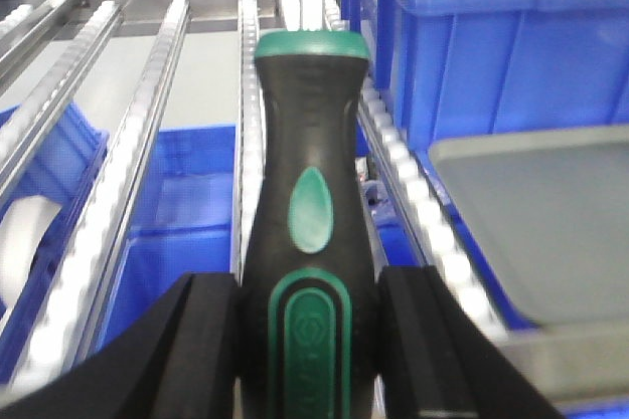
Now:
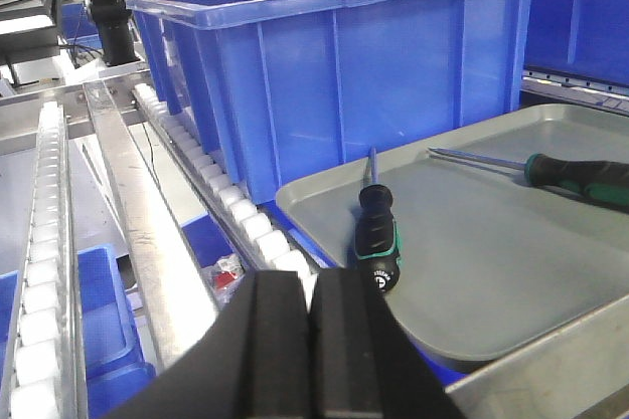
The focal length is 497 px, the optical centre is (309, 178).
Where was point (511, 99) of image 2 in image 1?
out of view
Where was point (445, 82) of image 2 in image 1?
[609, 82]
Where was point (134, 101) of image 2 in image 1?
hidden
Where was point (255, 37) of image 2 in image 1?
[448, 23]
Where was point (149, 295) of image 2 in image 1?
hidden
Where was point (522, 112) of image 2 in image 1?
out of view
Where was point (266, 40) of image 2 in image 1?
[457, 26]
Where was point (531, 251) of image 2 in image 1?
[622, 255]
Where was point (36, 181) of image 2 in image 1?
[242, 78]
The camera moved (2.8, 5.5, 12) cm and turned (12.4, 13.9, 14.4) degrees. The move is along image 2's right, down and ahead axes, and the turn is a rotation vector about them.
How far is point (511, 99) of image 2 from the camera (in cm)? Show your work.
Same point in image 1: out of view, so can't triangulate
Depth by eye ≈ 52.3 cm
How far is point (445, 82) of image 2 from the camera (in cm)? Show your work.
Same point in image 1: (609, 82)
Lens distortion: small
Corrected for the turn = (609, 82) rotated by (-12.4, -13.9, -14.4) degrees = (442, 146)
Disparity in y = 146 - 82 = 64 px
Pixels from centre = 146 - 178 = -32 px
Depth = (focal length × move down - pixels from centre × move ahead) / disparity = (497 × 5.5 - (-32) × 12) / 64 = (2733.5 - (-384)) / 64 = 3117.5 / 64 = 48.7 cm
